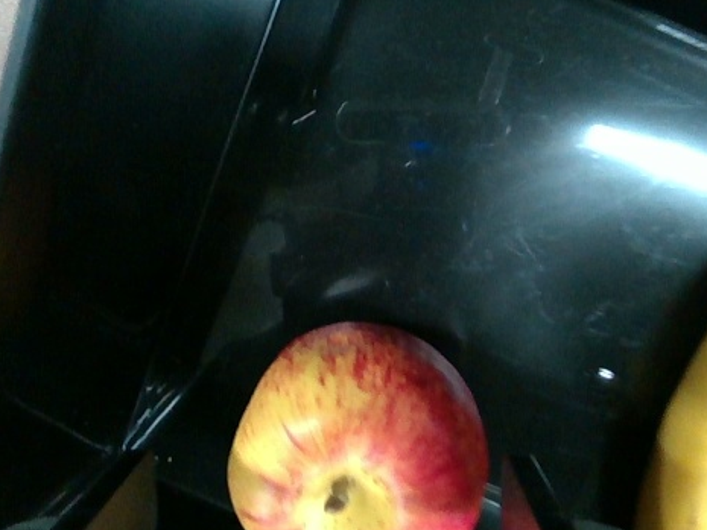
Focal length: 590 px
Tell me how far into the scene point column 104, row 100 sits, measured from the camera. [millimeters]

125mm

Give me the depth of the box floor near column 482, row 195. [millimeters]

192mm

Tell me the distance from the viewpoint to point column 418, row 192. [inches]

7.7in

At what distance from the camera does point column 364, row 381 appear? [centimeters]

14.9cm

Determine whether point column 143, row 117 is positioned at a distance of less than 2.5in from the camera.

No

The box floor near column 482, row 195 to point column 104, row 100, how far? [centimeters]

11.7cm

